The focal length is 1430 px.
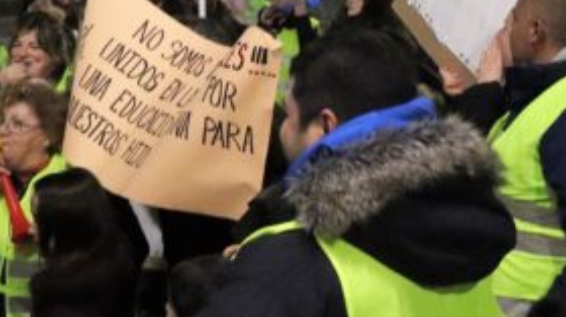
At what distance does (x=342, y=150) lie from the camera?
9.04ft

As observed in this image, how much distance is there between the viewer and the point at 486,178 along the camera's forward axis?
282 centimetres

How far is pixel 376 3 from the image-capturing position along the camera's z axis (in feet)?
29.0

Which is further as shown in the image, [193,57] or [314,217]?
[193,57]

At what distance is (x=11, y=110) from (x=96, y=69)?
13.3 inches

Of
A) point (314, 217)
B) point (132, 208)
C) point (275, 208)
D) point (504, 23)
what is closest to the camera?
point (314, 217)

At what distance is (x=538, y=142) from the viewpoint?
4011 millimetres

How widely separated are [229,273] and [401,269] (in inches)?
13.0

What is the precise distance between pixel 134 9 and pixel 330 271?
2.85 metres

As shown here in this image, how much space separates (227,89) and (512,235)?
2.48 meters

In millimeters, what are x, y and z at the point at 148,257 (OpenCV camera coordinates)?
(-529, 393, 5759)

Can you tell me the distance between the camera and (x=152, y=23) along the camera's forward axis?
530 cm

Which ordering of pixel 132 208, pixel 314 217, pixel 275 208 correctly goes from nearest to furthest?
1. pixel 314 217
2. pixel 275 208
3. pixel 132 208

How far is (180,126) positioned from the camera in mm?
5258

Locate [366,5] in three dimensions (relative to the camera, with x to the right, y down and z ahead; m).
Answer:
(0.52, -0.95, 8.83)

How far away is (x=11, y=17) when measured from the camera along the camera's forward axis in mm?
23569

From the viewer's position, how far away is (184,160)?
5.24 metres

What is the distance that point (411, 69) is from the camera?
3.08 meters

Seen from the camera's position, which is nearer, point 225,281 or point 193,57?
point 225,281

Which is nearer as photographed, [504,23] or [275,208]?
[275,208]

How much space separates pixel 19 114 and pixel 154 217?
0.78 meters

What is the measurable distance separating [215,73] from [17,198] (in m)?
0.83

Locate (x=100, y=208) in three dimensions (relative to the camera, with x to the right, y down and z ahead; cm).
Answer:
(-58, 16, 467)
